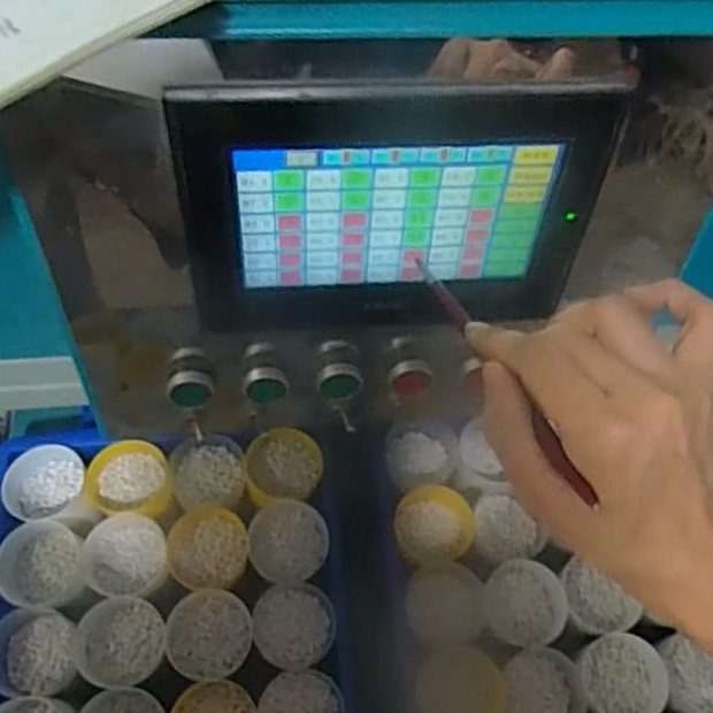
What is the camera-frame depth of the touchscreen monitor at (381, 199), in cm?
37.4
